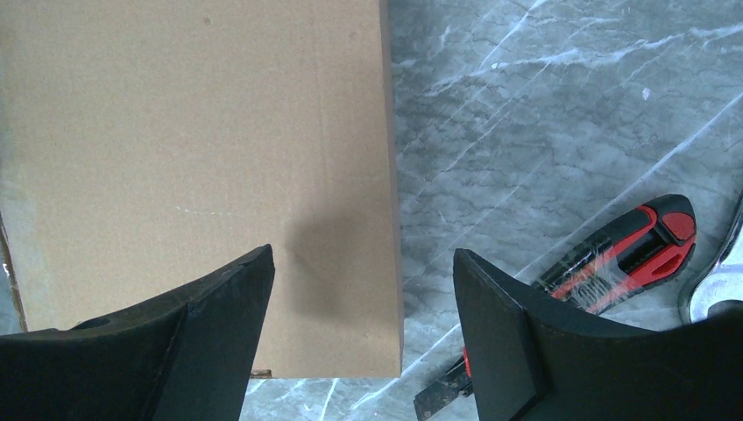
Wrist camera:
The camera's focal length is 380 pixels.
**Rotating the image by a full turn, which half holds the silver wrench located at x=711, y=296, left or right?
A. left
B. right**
B

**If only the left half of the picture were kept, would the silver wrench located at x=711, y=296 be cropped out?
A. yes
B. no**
A

